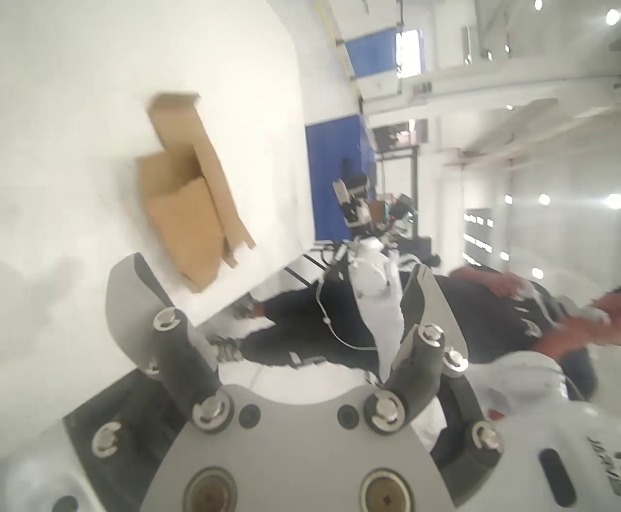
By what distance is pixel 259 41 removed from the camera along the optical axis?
0.453m

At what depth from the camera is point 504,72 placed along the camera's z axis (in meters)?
4.111

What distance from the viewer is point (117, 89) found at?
21.0cm

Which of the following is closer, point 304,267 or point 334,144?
point 334,144

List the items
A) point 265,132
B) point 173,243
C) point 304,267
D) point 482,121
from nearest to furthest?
point 173,243 → point 265,132 → point 304,267 → point 482,121

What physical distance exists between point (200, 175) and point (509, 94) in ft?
21.609

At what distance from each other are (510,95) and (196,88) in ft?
21.468

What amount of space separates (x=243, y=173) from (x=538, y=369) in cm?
65.5

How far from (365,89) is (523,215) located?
16.461 feet

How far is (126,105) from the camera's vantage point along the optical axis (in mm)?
219

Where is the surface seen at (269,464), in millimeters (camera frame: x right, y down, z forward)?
(-7, 46, 49)

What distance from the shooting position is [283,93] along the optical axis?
0.558 meters

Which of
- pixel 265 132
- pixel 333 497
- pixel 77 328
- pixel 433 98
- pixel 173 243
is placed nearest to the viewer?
pixel 333 497

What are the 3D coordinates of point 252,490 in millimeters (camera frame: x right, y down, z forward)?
(-10, 48, 45)

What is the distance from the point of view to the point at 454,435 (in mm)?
67

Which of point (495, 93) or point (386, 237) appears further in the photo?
point (495, 93)

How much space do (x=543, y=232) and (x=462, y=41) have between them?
4.574m

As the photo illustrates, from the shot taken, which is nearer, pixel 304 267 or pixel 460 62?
pixel 304 267

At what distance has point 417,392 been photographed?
65 mm

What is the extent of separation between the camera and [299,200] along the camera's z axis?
64.3 cm

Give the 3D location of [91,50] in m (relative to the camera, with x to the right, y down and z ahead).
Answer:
(-0.190, -0.186, 0.186)

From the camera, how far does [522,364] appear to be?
1.394ft

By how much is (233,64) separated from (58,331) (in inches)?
17.54
